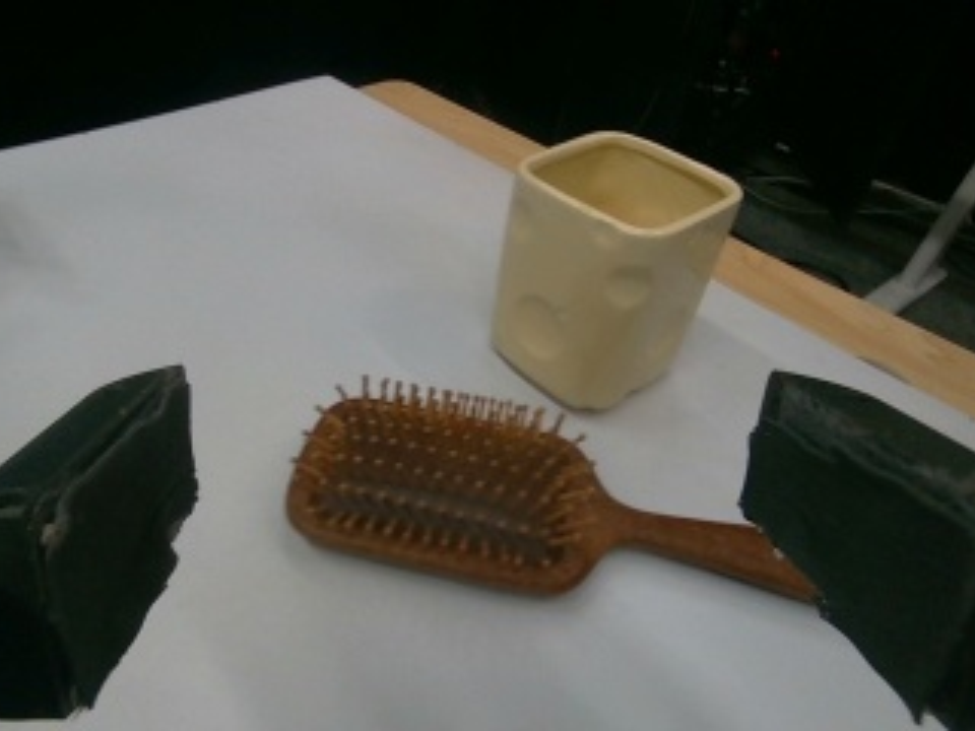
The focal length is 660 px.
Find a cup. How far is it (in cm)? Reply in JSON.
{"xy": [604, 226], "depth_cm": 26.8}
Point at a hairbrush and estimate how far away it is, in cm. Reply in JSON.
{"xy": [443, 485], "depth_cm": 27.0}
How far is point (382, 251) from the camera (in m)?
0.441
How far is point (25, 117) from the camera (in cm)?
80.8
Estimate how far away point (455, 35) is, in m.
1.486
